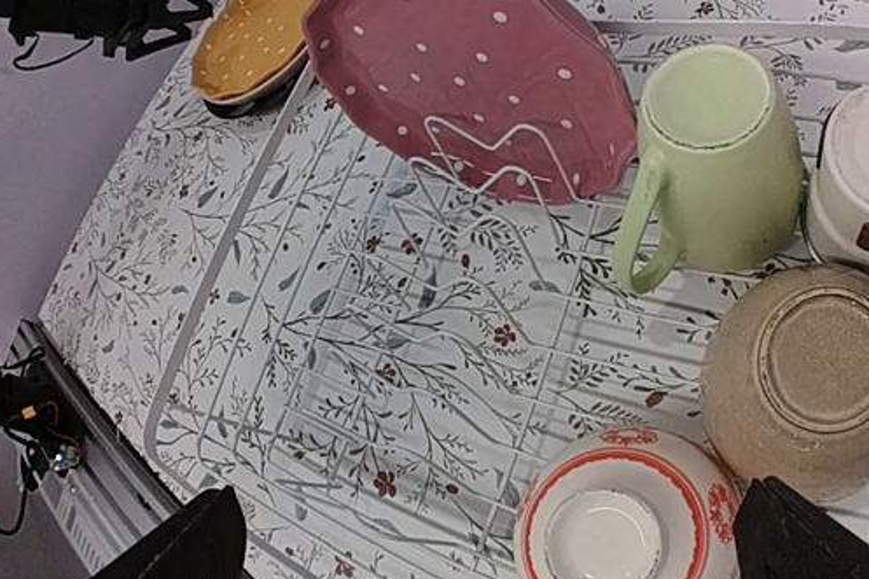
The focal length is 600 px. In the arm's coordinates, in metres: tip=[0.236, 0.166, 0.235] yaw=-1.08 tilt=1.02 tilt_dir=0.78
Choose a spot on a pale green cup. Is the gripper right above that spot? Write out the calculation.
Pale green cup: at (717, 181)
Where the gripper would land: (644, 517)
Offset right in the picture ~ 0.050 m
Offset up in the picture ~ 0.123 m
Picture right, in the arm's axes = (cos(yaw), sin(yaw)) = (cos(-1.08), sin(-1.08)) = (0.471, -0.882)
Picture up, in the arm's axes = (-sin(yaw), cos(yaw)) = (0.882, 0.471)
Move = offset right * picture right + offset up * picture up = 0.050 * (0.471, -0.882) + 0.123 * (0.882, 0.471) = (0.132, 0.014) m
New position = tip + move = (0.236, 0.166) + (0.132, 0.014) = (0.368, 0.180) m
Length of the move = sqrt(0.132**2 + 0.014**2) = 0.133 m
Lined up (within 0.02 m)? 0.133 >= 0.02, so no
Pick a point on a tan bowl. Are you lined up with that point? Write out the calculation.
Tan bowl: at (815, 362)
Where the gripper would land: (644, 517)
Offset right in the picture ~ 0.074 m
Offset up in the picture ~ 0.049 m
Picture right, in the arm's axes = (cos(yaw), sin(yaw)) = (cos(-1.08), sin(-1.08)) = (0.471, -0.882)
Picture up, in the arm's axes = (-sin(yaw), cos(yaw)) = (0.882, 0.471)
Move = offset right * picture right + offset up * picture up = 0.074 * (0.471, -0.882) + 0.049 * (0.882, 0.471) = (0.078, -0.042) m
New position = tip + move = (0.236, 0.166) + (0.078, -0.042) = (0.314, 0.124) m
Length of the move = sqrt(0.078**2 + (-0.042)**2) = 0.089 m
Lined up (within 0.02 m)? 0.089 >= 0.02, so no
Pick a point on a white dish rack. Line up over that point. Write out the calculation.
White dish rack: at (441, 333)
Where the gripper would land: (644, 517)
Offset right in the picture ~ -0.136 m
Offset up in the picture ~ 0.125 m
Picture right, in the arm's axes = (cos(yaw), sin(yaw)) = (cos(-1.08), sin(-1.08)) = (0.471, -0.882)
Picture up, in the arm's axes = (-sin(yaw), cos(yaw)) = (0.882, 0.471)
Move = offset right * picture right + offset up * picture up = -0.136 * (0.471, -0.882) + 0.125 * (0.882, 0.471) = (0.046, 0.179) m
New position = tip + move = (0.236, 0.166) + (0.046, 0.179) = (0.282, 0.345) m
Length of the move = sqrt(0.046**2 + 0.179**2) = 0.185 m
Lined up already (within 0.02 m)? 0.185 >= 0.02, so no
